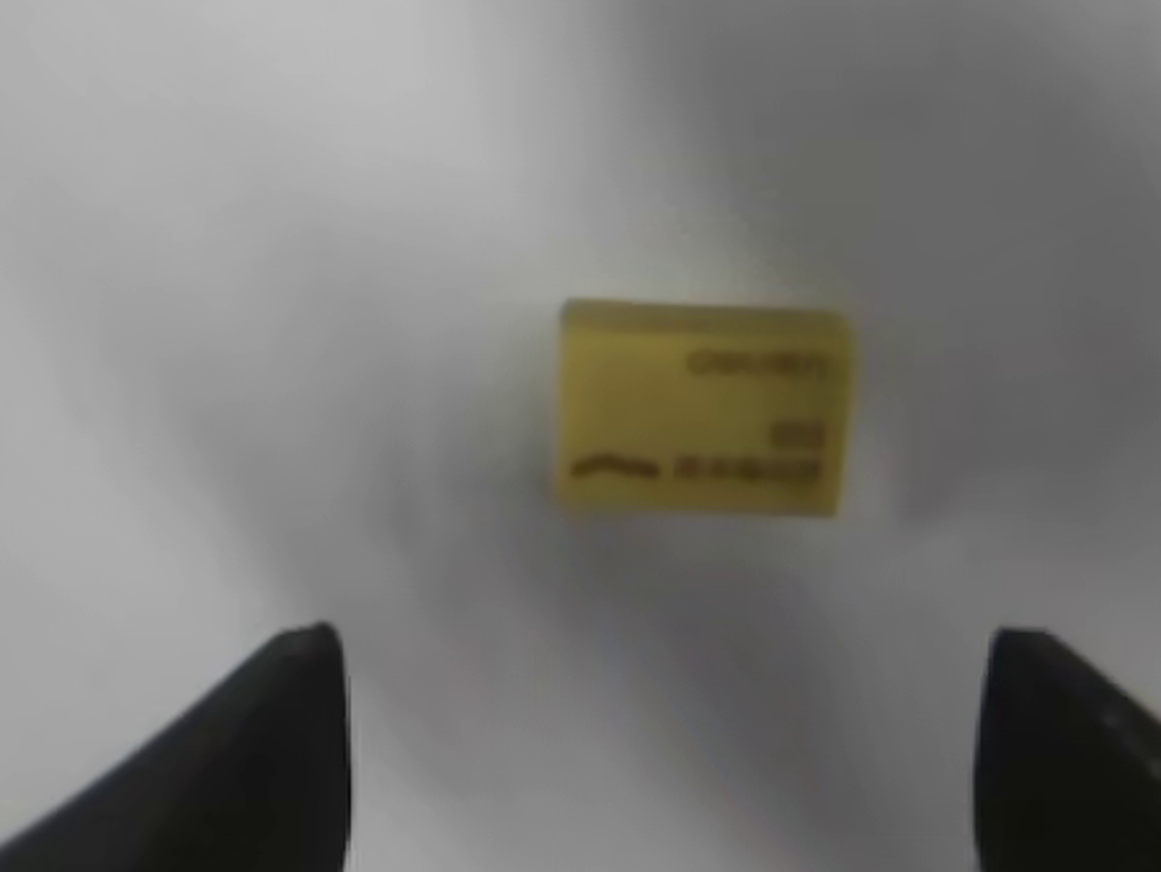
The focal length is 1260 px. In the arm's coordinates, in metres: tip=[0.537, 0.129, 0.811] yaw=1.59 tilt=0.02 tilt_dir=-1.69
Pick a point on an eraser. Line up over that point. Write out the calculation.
Eraser: at (692, 408)
Spot straight below the gripper: (661, 558)
Gap right in the image: about 0.002 m
Gap up in the image: about 0.024 m
Image right, in the arm's axes = (cos(yaw), sin(yaw)) = (cos(1.59), sin(1.59)) = (-0.019, 1.000)
Image up, in the arm's axes = (-sin(yaw), cos(yaw)) = (-1.000, -0.019)
Move = gap right * image right + gap up * image up = 0.002 * (-0.019, 1.000) + 0.024 * (-1.000, -0.019) = (-0.024, 0.002) m
Goal = tip + move = (0.537, 0.129) + (-0.024, 0.002) = (0.513, 0.131) m
Distance to move = sqrt((-0.024)^2 + 0.002^2) = 0.024 m
Lined up to begin with (within 0.02 m)? 0.024 >= 0.02, so no
